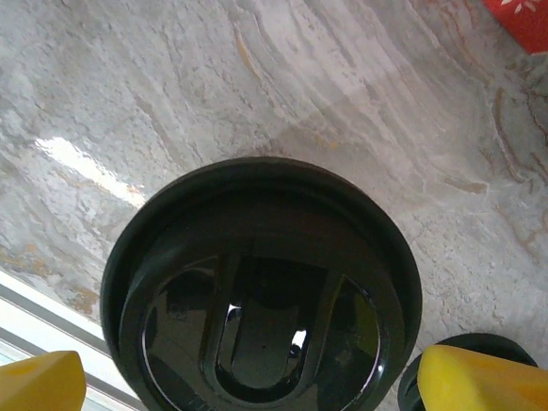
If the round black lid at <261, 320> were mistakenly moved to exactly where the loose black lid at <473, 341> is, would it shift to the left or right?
right
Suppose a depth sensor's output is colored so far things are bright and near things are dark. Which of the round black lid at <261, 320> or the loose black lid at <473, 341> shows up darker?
the round black lid
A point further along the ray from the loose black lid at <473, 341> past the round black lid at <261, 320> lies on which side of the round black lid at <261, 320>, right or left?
left
